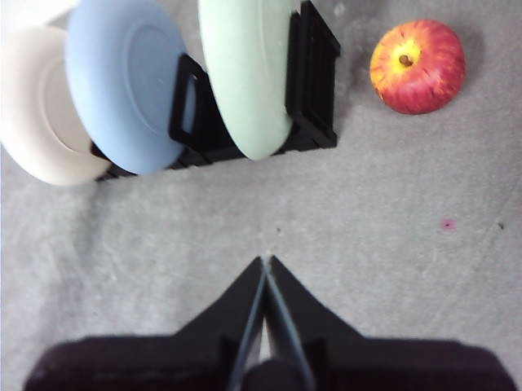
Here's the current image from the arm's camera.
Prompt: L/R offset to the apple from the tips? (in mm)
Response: Right 116 mm.

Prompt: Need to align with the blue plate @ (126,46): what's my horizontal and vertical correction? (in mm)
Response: Left 130 mm, up 76 mm.

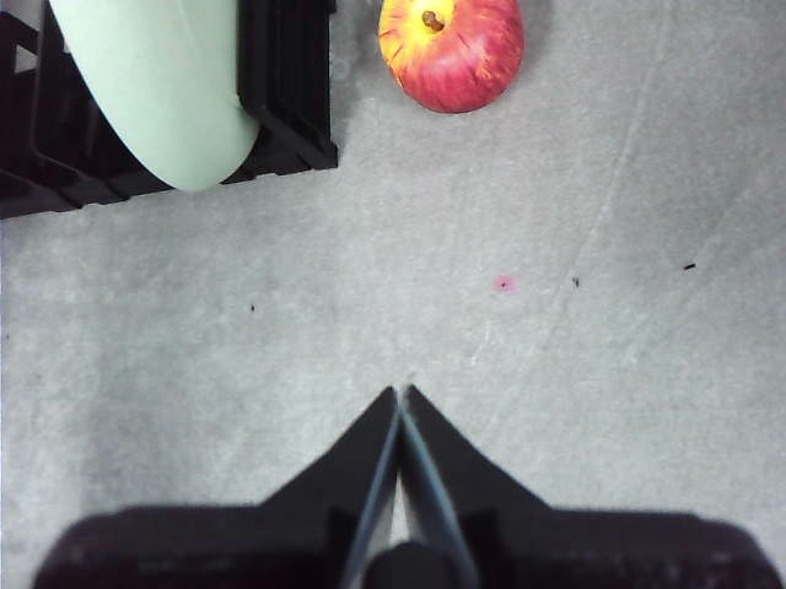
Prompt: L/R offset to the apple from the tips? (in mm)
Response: Right 25 mm.

